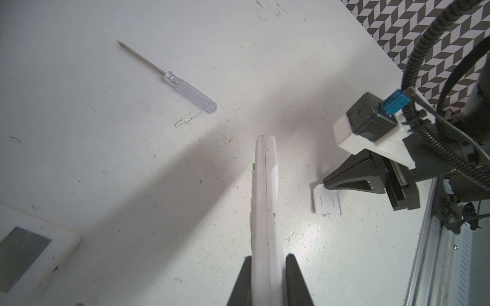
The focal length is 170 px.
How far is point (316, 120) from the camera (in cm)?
32.1
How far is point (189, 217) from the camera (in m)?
0.197
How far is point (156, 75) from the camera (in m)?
0.239
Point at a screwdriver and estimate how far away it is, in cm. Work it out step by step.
Pixel: (177, 83)
Endpoints: (117, 41), (215, 110)
Apparent span = sqrt((215 - 117)^2 + (110 - 41)^2) = 120 px
True span: about 15.7 cm
Distance from the camera = focal length * true span / apparent span = 170 * 15.7 / 120 = 22.2 cm
